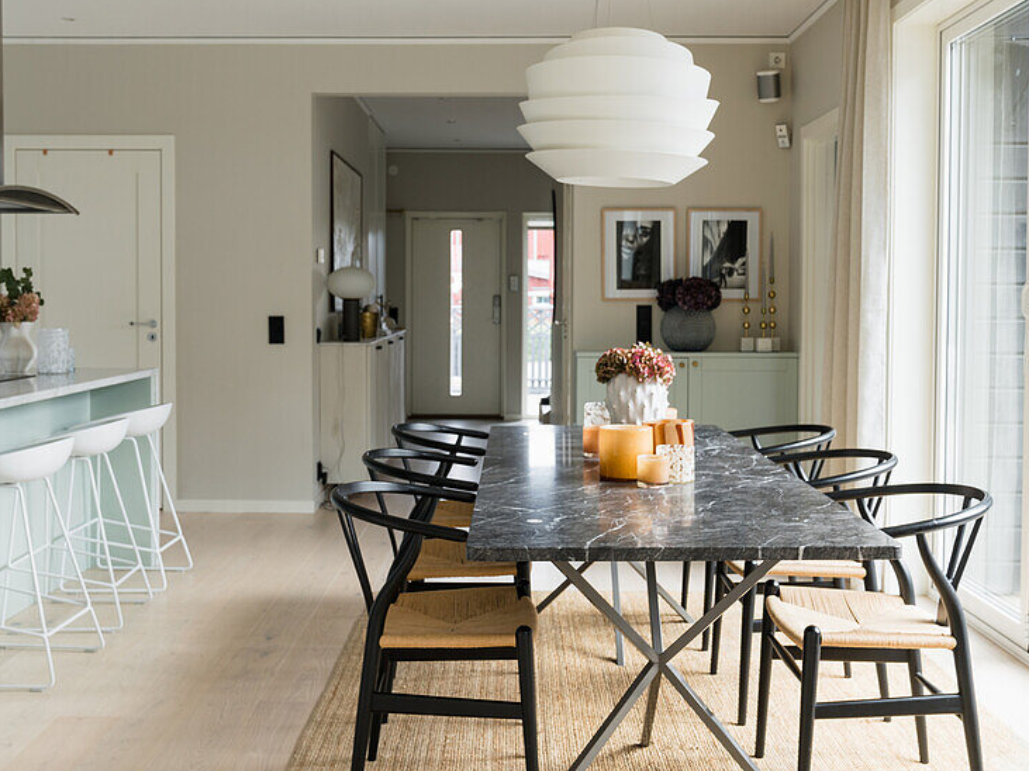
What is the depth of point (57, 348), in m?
4.652
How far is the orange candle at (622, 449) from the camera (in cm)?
308.8
